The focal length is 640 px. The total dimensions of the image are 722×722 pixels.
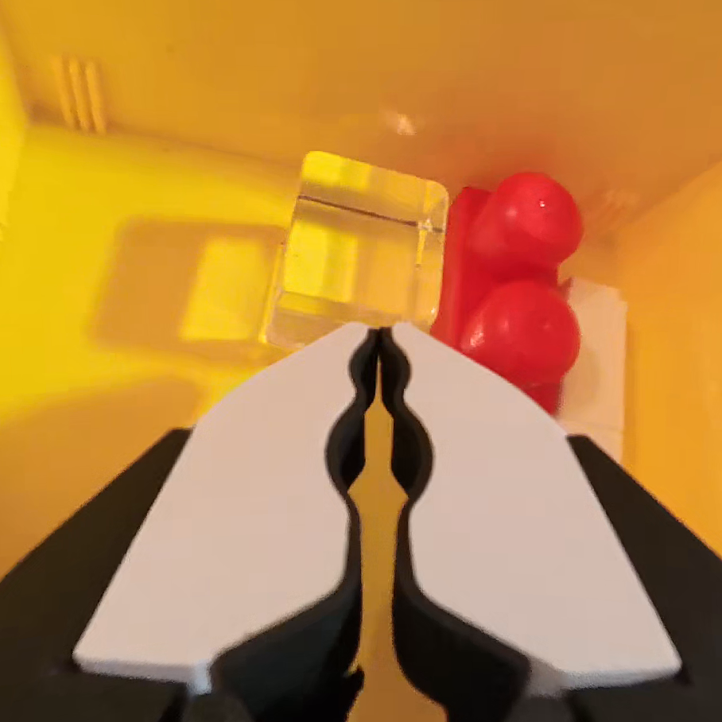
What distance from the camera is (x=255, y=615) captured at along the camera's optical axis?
0.070 m

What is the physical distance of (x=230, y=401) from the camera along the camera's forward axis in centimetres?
10.4

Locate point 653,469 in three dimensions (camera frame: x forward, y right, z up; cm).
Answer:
(18.2, 8.5, -3.1)

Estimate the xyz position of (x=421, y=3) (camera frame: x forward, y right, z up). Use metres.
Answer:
(0.139, 0.013, 0.077)

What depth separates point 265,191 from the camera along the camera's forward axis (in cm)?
18.9

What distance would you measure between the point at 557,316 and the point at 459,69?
64 millimetres

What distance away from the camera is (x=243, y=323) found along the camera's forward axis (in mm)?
177

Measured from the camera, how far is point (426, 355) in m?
0.115

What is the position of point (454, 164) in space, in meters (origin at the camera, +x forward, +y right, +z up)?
(0.184, 0.027, 0.056)

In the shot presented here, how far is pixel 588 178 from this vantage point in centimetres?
18.6

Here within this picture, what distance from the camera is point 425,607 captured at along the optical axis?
0.232ft

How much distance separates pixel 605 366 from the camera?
0.589 ft

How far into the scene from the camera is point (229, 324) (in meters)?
0.175
